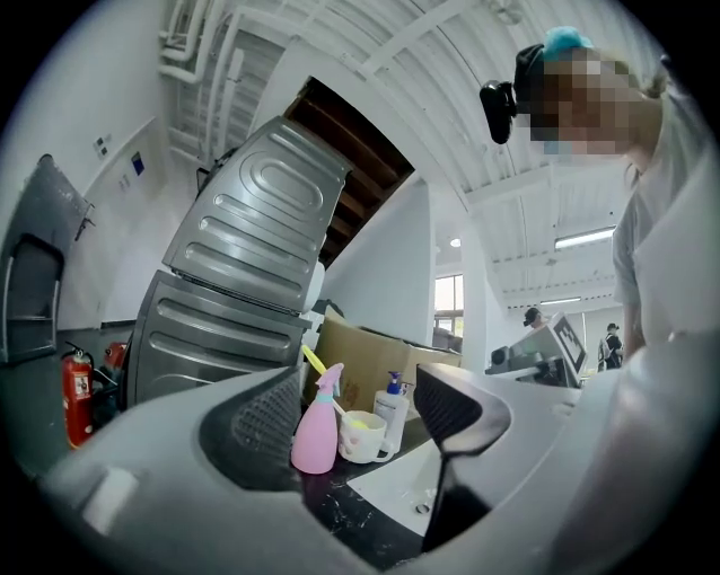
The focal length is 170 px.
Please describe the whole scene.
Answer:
A wide fisheye view shows a white-walled indoor space with a corrugated ceiling, large grey ribbed panels and a red fire extinguisher on the left. Between the dark gripper jaws are a pink spray bottle, a white cup and a pump bottle, with a cardboard box behind them. A person in a white top and a cap leans in on the right, and other people are visible in the background.
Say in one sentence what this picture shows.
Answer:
A gripper's fisheye camera looks at a pink spray bottle, a cup and a pump bottle in a white indoor space with people nearby.
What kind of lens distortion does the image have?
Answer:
Strong fisheye curvature with dark corners.
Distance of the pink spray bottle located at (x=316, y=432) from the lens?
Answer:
0.242 m
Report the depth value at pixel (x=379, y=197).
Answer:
1.705 m
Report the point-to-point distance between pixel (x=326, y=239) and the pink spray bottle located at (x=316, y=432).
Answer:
1.998 m
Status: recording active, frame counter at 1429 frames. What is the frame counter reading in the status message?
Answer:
The frame counter reads 1429 frames.
